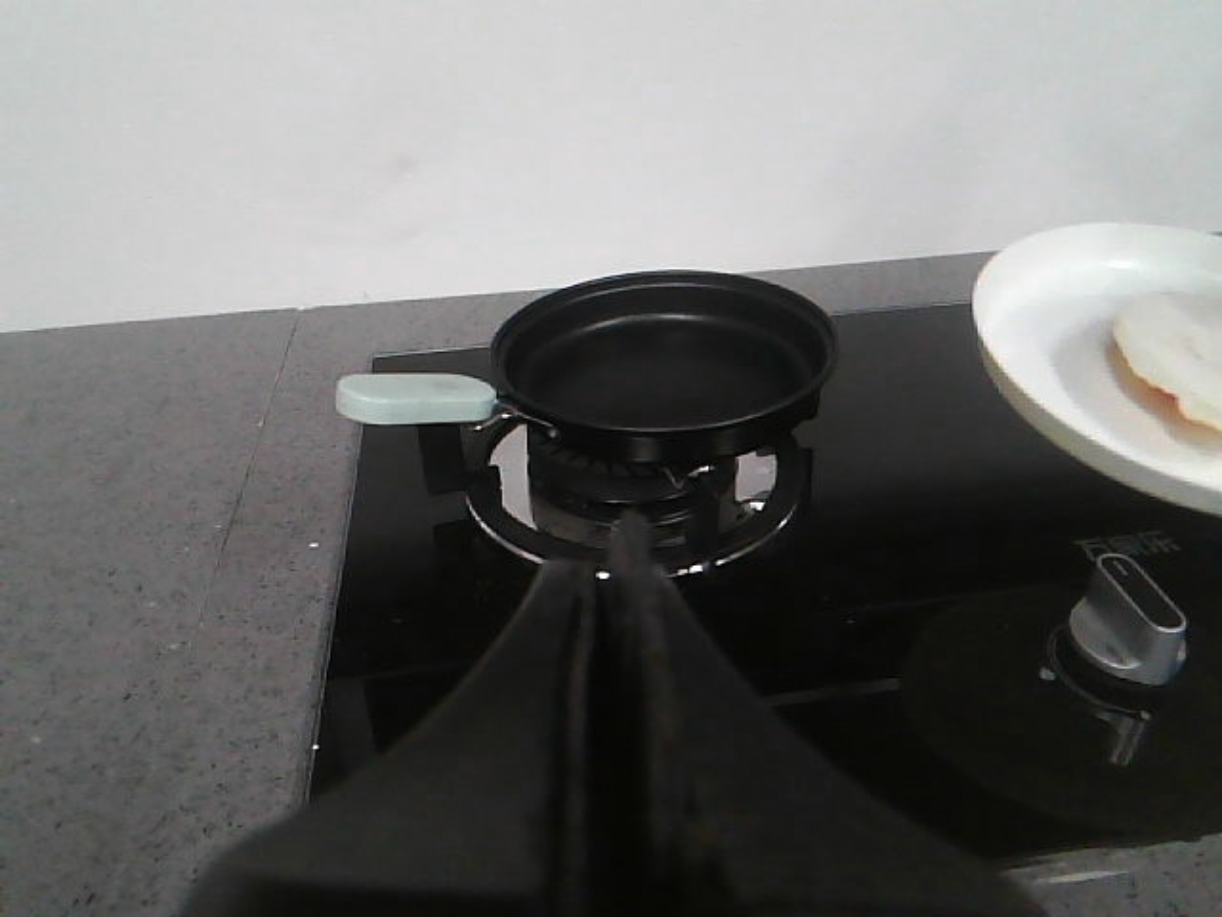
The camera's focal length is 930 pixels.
Query: How long does the light green handle measure from end to end?
A) 34 mm
B) 18 mm
C) 63 mm
Result: C
Query: What's the range from the camera to the light green handle?
A) 356 mm
B) 746 mm
Result: A
Query: What's the z-distance of the frying pan at (659, 363) from the camera?
A) 495 mm
B) 267 mm
Result: A
